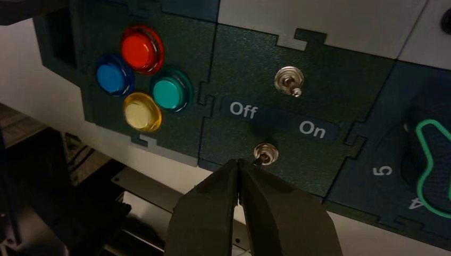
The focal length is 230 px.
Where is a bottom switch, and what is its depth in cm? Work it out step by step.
Location: (267, 152)
Edge pixels: (253, 154), (278, 154)
Size in pixels = 278 - 253 = 25 px
True size ≈ 1.8 cm
Distance from the camera = focal length * true size / size in pixels = 230 * 1.8 / 25 = 16.6 cm
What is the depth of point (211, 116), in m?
0.163
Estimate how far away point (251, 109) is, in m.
0.152
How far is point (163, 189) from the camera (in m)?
0.486
